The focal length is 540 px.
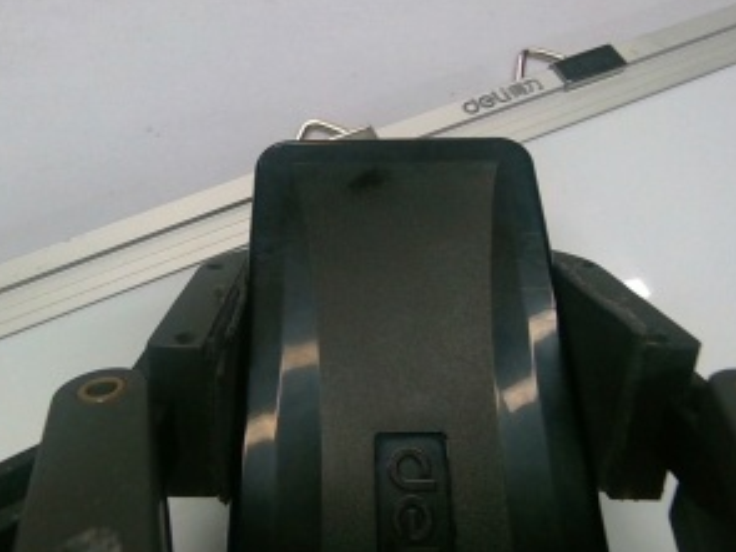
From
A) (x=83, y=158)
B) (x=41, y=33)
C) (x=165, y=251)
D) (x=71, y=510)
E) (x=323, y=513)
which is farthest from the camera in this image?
(x=41, y=33)

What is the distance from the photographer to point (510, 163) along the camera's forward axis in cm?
9.6

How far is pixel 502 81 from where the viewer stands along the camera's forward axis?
156 millimetres

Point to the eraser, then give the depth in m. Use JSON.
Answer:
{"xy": [395, 360], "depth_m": 0.077}

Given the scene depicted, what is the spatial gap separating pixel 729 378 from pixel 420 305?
0.128ft

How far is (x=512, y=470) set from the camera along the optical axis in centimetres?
7.1

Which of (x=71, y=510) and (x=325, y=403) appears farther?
(x=325, y=403)

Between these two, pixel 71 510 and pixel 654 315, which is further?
pixel 654 315

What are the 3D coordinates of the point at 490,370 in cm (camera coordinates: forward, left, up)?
(7.7, -1.7, -1.3)

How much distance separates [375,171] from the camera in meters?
0.093

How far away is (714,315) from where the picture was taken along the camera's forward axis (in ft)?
0.378

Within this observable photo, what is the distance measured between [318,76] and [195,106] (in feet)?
0.117

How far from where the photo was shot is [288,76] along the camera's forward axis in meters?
0.155

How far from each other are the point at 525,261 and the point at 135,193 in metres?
0.098

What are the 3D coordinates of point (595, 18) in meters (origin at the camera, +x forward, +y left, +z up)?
(0.169, -0.069, 0.078)

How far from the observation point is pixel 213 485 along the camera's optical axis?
2.73 inches

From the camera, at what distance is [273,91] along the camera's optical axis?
0.498ft

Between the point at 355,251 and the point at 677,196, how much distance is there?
8.7 cm
